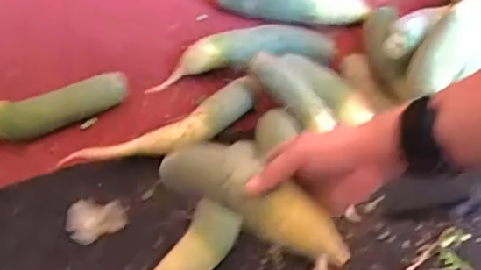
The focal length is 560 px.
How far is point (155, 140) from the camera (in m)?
0.732
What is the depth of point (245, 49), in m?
0.806
